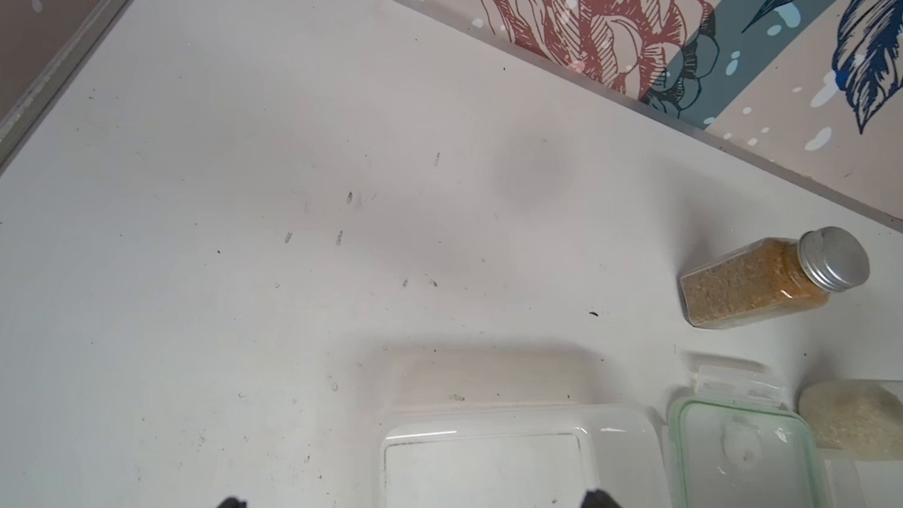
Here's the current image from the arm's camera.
I need the width of the spice jar at [775, 278]. Measure in m. Reply in plain English. Answer: The physical width of the spice jar at [775, 278] comes out to 0.056 meters.
